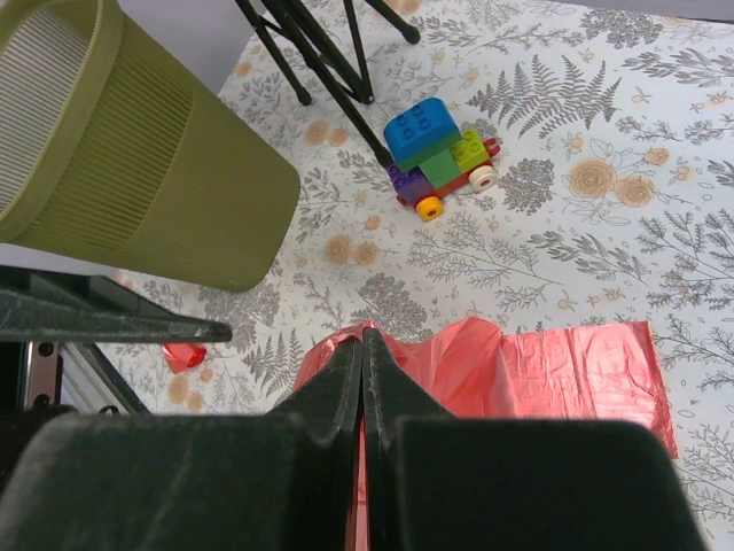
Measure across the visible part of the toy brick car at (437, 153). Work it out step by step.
Real size ≈ 9.8 cm
Opposite edges: (391, 180), (476, 132)
Apparent size = √((476 - 391)² + (180 - 132)²) = 98 px
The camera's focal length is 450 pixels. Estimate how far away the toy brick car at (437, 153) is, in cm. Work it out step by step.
Distance from the camera = focal length × real size / apparent size = 450 × 9.8 / 98 = 45.0 cm
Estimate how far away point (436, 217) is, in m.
0.504
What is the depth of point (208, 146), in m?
0.459
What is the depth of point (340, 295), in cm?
53.9
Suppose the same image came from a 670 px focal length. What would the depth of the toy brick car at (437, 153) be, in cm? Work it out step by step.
Distance from the camera = focal length × real size / apparent size = 670 × 9.8 / 98 = 67.0 cm
